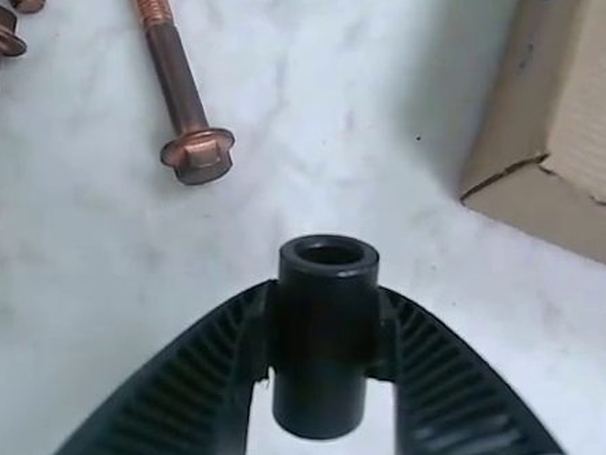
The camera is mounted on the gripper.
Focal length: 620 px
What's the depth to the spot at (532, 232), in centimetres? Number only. 18.2
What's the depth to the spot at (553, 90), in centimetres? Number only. 14.0
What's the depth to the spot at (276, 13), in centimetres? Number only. 19.1
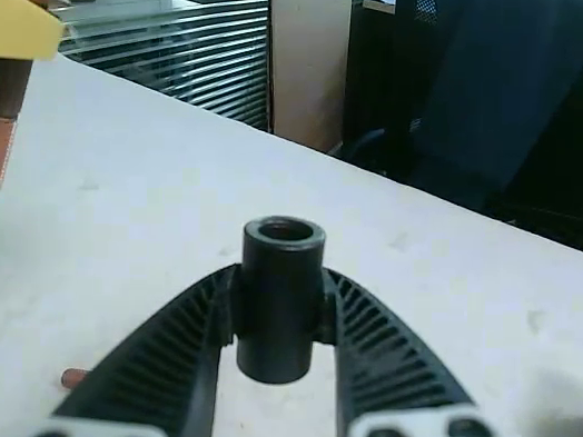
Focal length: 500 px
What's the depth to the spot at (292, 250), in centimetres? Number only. 11.5
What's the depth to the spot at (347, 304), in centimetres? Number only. 11.6
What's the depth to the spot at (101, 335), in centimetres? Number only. 30.7
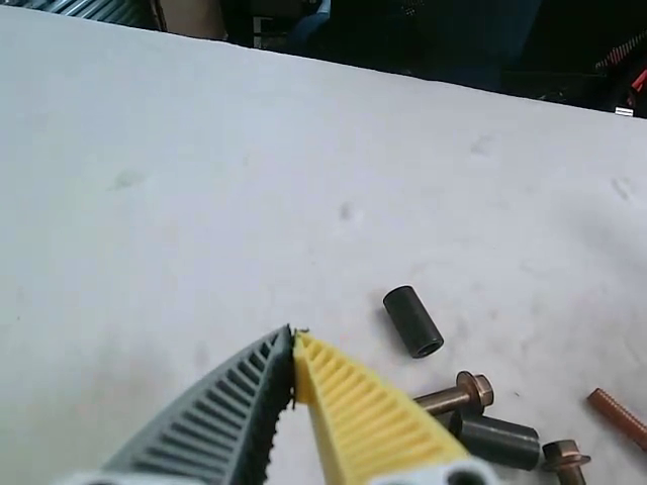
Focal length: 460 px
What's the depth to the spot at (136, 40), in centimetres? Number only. 43.5
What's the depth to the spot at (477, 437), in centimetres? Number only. 19.4
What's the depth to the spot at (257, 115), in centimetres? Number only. 37.2
